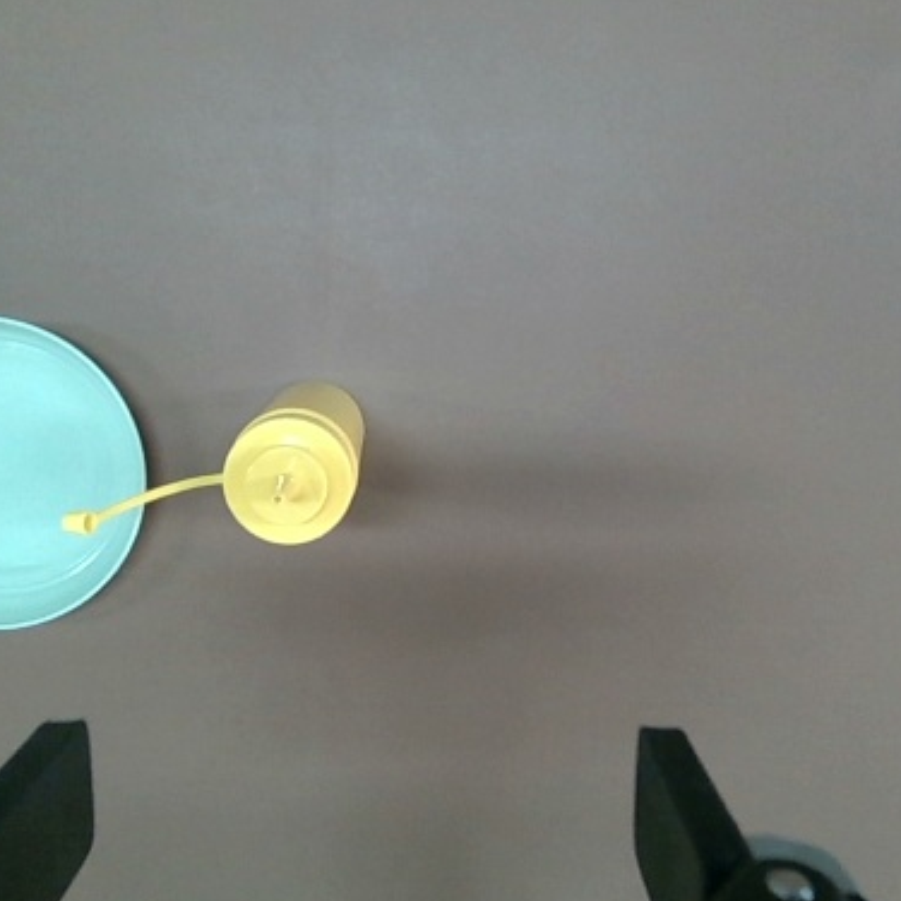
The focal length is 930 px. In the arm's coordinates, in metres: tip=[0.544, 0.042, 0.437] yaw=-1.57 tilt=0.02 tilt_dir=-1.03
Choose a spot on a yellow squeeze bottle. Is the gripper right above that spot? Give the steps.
Yellow squeeze bottle: pixel (291, 469)
Going straight down, the gripper lands at: (397, 434)
Gap right in the picture ≈ -0.047 m
Gap up in the picture ≈ 0.006 m, ignoring height (the point only appears below the landing spot because of the viewpoint)
Picture right, in the arm's axes = (cos(yaw), sin(yaw)) = (cos(-1.57), sin(-1.57)) = (0.001, -1.000)
Picture up, in the arm's axes = (-sin(yaw), cos(yaw)) = (1.000, 0.001)
Move = gap right × picture right + gap up × picture up = -0.047 × (0.001, -1.000) + 0.006 × (1.000, 0.001) = (0.006, 0.047) m
New position = tip + move = (0.544, 0.042) + (0.006, 0.047) = (0.550, 0.089) m
Length of the move = √(0.006² + 0.047²) = 0.047 m
Lined up (within 0.02 m)? 0.047 ≥ 0.02, so no
